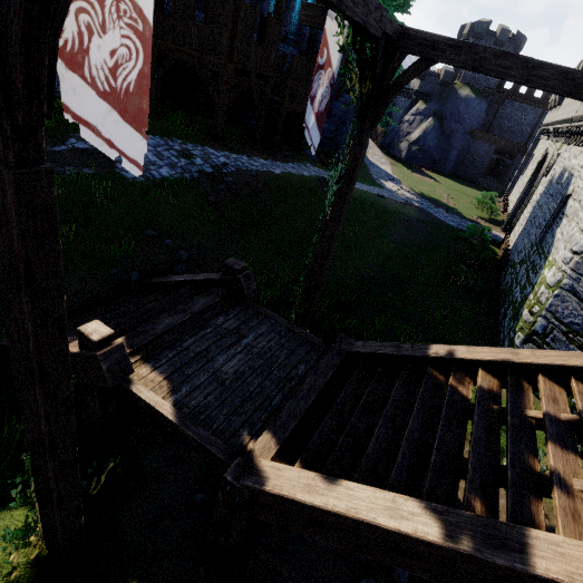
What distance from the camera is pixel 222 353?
20.2 ft

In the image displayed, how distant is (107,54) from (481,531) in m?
4.94

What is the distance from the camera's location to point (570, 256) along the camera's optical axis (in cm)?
1016

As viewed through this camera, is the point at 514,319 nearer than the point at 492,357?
No

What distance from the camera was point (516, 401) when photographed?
4.62 meters

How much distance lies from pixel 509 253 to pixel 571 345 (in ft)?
34.9

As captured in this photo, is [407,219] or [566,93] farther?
[407,219]

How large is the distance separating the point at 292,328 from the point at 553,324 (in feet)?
28.6

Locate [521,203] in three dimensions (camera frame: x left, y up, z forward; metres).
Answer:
(-17.77, 6.81, 26.04)

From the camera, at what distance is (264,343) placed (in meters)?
6.61

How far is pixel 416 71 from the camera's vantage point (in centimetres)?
566

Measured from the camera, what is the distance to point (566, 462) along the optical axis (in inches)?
146

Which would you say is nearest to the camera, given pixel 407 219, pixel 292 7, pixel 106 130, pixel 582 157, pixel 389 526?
pixel 106 130

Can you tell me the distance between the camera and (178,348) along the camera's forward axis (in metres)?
6.06

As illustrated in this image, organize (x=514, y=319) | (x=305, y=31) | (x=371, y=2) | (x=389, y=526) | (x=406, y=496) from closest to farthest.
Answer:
(x=389, y=526), (x=406, y=496), (x=371, y=2), (x=514, y=319), (x=305, y=31)

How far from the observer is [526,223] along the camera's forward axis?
19172mm

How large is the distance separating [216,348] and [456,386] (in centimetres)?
387

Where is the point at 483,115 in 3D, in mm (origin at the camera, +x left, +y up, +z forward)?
(-24673, 22667, 43004)

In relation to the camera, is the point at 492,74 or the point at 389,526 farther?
the point at 492,74

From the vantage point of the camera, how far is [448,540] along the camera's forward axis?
3108 mm

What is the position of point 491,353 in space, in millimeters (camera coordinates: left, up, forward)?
(-3110, -967, 5408)

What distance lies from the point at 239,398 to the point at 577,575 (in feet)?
13.5

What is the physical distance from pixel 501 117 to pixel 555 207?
4236 centimetres
